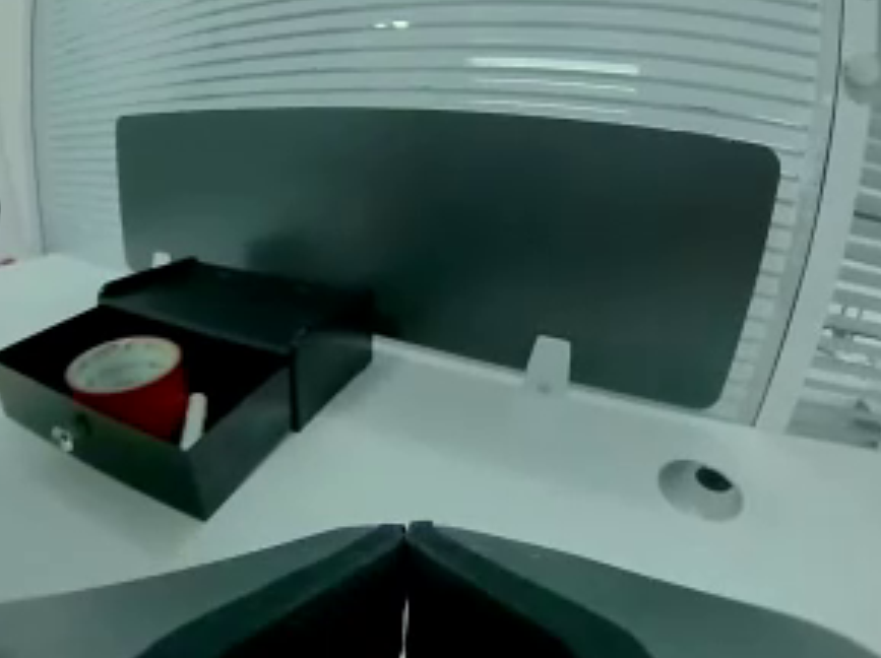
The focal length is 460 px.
Judging by the image, how wide do you think the dark divider panel is (cm)?
=> 23.2
closer to camera: the dark divider panel or the box?
=> box
